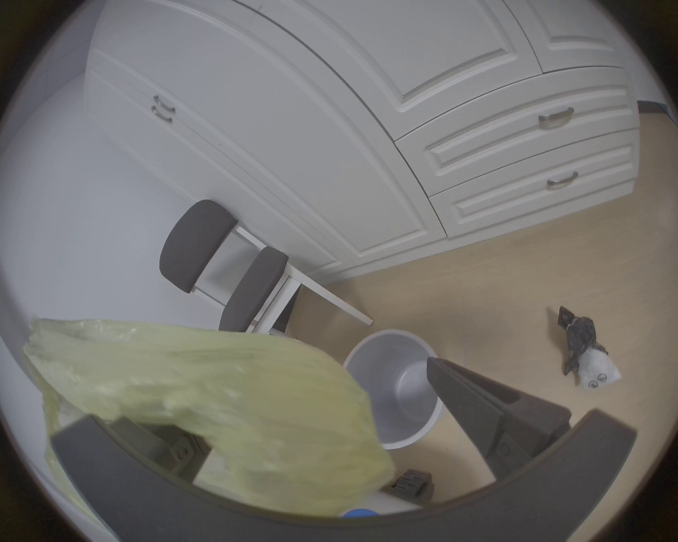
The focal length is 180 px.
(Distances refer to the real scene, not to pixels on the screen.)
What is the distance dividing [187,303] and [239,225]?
0.50 m

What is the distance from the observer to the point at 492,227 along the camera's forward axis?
0.47 metres

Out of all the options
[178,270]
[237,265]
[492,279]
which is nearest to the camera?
[492,279]

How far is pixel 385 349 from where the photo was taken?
408mm

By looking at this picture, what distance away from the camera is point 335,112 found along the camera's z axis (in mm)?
331

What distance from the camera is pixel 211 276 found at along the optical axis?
882 mm

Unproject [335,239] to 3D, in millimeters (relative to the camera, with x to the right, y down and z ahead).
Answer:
(-12, -127, 707)

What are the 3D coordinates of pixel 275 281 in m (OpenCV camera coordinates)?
(-0.161, 0.026, 0.453)

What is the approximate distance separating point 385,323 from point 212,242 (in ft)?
2.49

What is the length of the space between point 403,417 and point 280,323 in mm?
901

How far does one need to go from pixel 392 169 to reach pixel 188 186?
0.80 m

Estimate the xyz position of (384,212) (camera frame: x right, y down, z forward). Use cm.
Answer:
(14.3, -18.4, 55.0)

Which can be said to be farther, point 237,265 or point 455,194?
point 237,265

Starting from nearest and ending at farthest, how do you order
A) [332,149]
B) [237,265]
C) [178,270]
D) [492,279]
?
[332,149], [492,279], [178,270], [237,265]

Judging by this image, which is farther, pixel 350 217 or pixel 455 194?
pixel 350 217

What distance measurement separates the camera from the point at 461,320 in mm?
469

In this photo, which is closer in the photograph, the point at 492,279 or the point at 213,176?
the point at 492,279

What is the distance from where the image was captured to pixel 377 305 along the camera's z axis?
2.410 feet

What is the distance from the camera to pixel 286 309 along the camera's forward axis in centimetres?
116.8

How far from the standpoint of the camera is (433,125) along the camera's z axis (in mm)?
303

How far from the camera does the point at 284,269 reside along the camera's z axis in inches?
18.20

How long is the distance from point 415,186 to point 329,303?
2.297 ft

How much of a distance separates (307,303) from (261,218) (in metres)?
0.60
